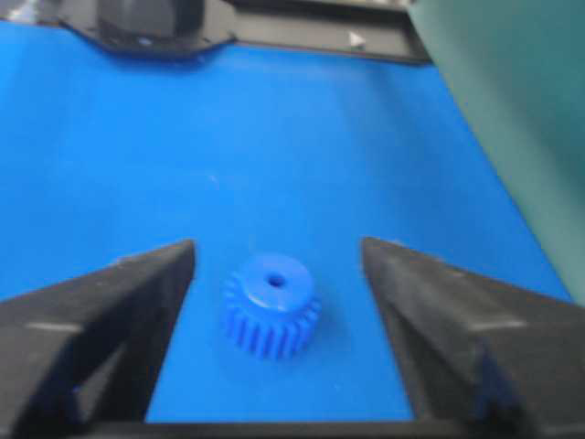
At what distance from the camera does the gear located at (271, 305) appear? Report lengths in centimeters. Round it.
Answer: 37
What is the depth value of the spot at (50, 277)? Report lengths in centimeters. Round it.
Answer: 41
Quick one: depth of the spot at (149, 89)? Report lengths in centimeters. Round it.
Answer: 64
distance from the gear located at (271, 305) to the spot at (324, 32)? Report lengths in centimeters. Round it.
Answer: 55
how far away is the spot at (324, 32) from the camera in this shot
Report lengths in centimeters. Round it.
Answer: 81
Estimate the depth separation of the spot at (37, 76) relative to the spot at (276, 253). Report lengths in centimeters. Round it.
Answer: 15
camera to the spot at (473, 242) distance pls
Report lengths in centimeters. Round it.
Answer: 52
